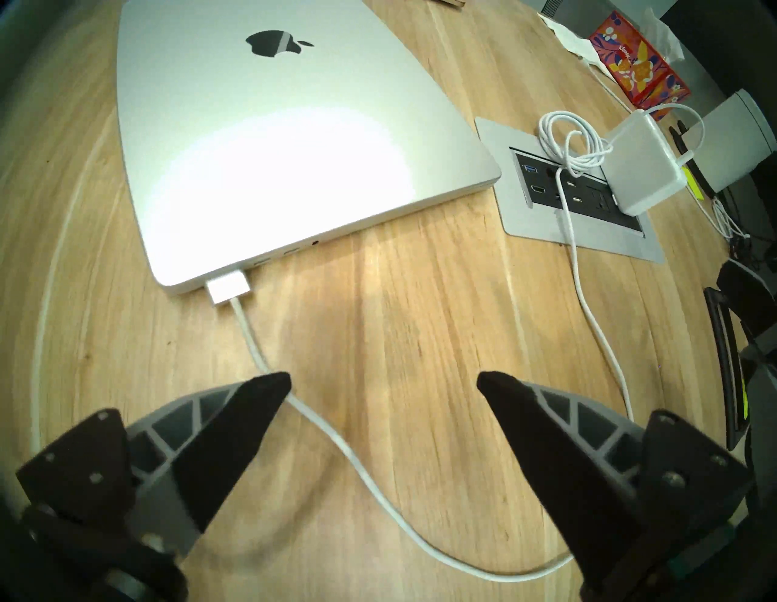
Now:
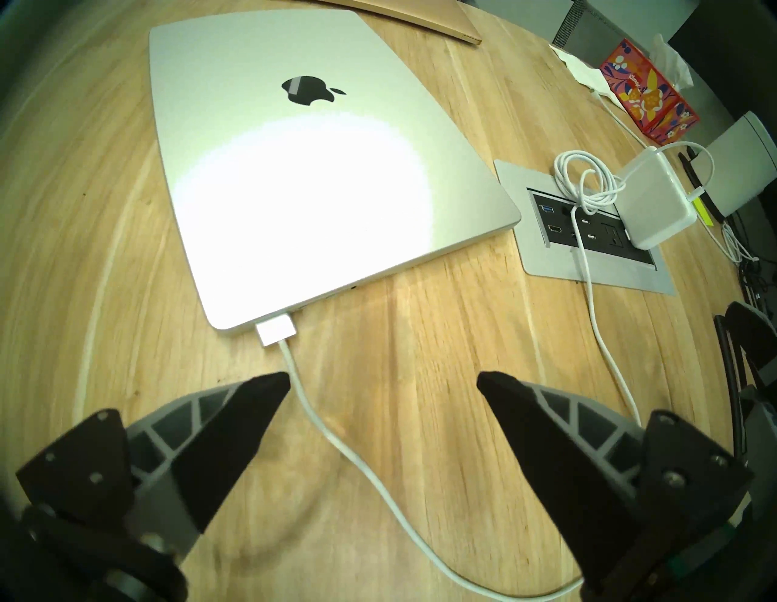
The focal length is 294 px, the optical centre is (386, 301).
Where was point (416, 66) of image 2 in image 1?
[393, 24]
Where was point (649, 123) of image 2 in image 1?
[639, 93]
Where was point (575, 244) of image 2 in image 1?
[559, 206]
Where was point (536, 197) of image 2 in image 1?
[518, 156]
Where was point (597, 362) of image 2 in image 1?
[581, 327]
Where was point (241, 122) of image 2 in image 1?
[201, 75]
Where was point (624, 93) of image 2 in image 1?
[614, 64]
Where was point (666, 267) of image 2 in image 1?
[654, 235]
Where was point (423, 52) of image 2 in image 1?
[402, 11]
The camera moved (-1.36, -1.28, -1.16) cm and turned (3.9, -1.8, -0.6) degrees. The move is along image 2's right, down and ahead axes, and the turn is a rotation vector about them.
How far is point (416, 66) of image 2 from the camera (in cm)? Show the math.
Match in image 1: (393, 24)
Lens distortion: too large to triangulate
Estimated depth ≈ 29.4 cm
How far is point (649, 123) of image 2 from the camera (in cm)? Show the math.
Match in image 1: (639, 93)
Lens distortion: too large to triangulate
Estimated depth ≈ 47.7 cm
